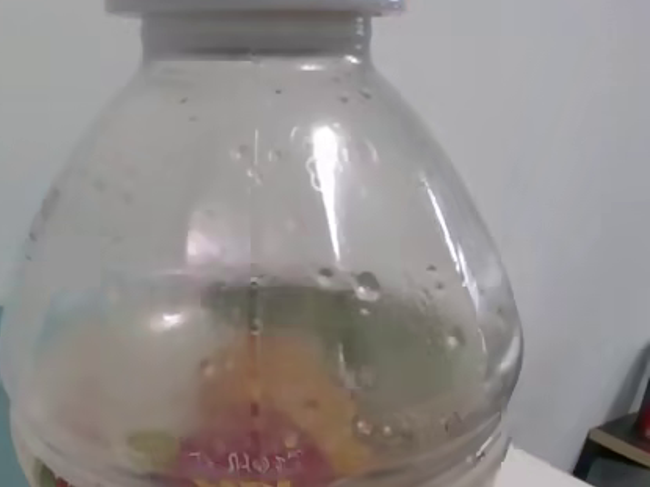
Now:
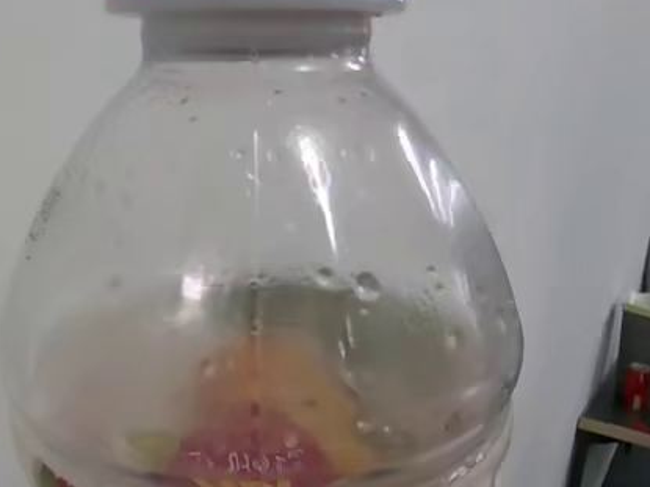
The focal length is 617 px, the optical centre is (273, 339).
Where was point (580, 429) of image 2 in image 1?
[590, 440]
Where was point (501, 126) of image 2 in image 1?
[528, 86]
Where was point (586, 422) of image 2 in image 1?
[599, 434]
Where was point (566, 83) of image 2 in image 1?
[601, 83]
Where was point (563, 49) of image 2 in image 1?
[600, 53]
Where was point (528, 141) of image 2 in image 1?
[554, 112]
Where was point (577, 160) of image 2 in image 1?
[607, 155]
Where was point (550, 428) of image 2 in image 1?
[552, 401]
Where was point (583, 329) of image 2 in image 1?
[604, 330]
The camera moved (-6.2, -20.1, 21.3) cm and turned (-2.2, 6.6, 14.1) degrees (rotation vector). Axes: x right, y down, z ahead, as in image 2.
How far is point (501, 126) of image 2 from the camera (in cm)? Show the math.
Same point in image 1: (528, 86)
Lens distortion: small
With the camera's turn undone = (528, 86) rotated by (2.2, -6.6, -14.1) degrees = (383, 22)
Disparity in x = 383 - 501 = -118 px
Pixels from centre = 383 - 273 = 110 px
Depth = (focal length × move right - pixels from centre × move ahead) / disparity = (617 × (-6.2) - 110 × 21.3) / (-118) = (-3825.4 - 2343) / (-118) = -6168.4 / (-118) = 52.3 cm
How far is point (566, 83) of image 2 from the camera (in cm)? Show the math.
Same point in image 1: (601, 83)
Lens distortion: small
With the camera's turn undone = (601, 83) rotated by (2.2, -6.6, -14.1) degrees = (449, 5)
Disparity in x = 449 - 566 = -117 px
Pixels from centre = 449 - 273 = 176 px
Depth = (focal length × move right - pixels from centre × move ahead) / disparity = (617 × (-6.2) - 176 × 21.3) / (-117) = (-3825.4 - 3748.8) / (-117) = -7574.2 / (-117) = 64.7 cm
